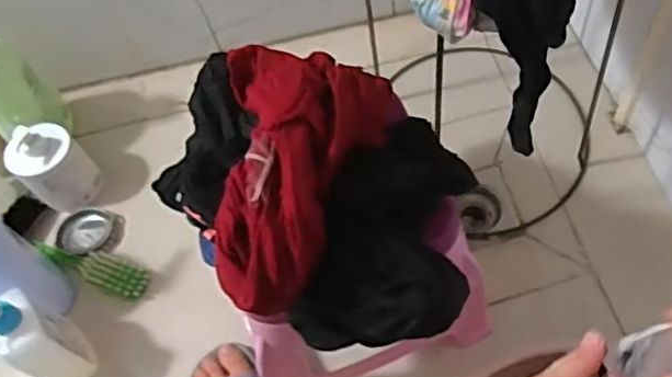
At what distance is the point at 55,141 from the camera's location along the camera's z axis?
983mm

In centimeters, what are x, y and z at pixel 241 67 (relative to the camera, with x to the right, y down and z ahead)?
(-7.7, -10.3, 57.4)

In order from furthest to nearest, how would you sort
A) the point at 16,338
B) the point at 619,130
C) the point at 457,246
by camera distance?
the point at 619,130 → the point at 16,338 → the point at 457,246

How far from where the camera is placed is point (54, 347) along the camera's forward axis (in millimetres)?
882

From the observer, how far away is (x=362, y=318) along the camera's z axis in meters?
0.520

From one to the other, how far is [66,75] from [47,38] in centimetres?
8.2

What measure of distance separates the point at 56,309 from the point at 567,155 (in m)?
0.749

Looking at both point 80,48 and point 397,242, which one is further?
point 80,48

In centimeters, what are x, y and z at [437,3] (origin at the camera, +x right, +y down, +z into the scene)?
(8.9, -16.1, 55.9)

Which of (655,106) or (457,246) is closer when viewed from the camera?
(457,246)

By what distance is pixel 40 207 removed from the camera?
1.068m

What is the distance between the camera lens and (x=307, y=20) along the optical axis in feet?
3.637

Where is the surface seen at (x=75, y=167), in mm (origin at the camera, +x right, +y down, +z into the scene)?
(-361, -33, 1019)

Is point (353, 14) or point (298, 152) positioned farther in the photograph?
point (353, 14)

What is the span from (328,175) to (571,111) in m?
0.676

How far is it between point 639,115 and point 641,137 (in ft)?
0.118

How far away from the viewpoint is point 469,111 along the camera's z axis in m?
1.055

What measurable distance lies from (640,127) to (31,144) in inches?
34.53

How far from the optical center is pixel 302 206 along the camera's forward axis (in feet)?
1.645

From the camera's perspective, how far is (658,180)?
957 mm

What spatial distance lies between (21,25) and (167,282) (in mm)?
418

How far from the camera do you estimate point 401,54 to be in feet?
3.765

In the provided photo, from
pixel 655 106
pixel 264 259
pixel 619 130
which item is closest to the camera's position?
pixel 264 259
